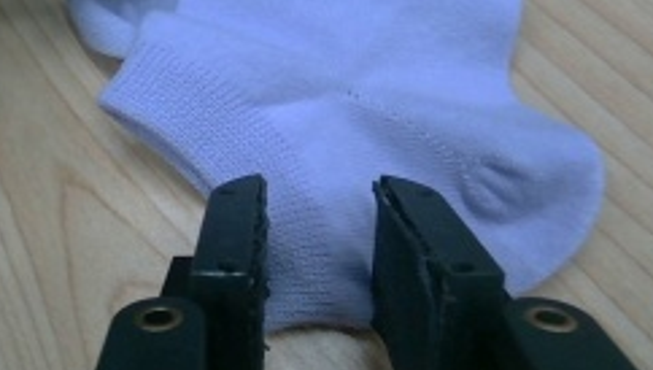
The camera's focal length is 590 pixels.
Question: I want to know how far point column 352, row 225 is from the camera. (in millimetres)
Answer: 95 mm

Question: distance from camera to point column 497, row 52? (in millimetres)
Answer: 132 mm

Question: Which is nearer to the camera, would you say: point column 295, row 17 or point column 233, row 276?
Answer: point column 233, row 276

Question: How far away from the viewer does point column 465, row 44 sit? (in millimetres)
Answer: 118 mm

Question: Depth estimate for point column 500, row 133, please. (in millimetres)
Answer: 99 mm

Question: How far is point column 497, row 52 from point column 500, row 133? (in millimetres)
Answer: 40 mm

Question: Give the depth of point column 408, row 352 relative to the camera. (in millimetres)
Answer: 80 mm

Question: how far is it point column 465, row 44 to point column 295, row 17
(in millimetres)
Answer: 34 mm

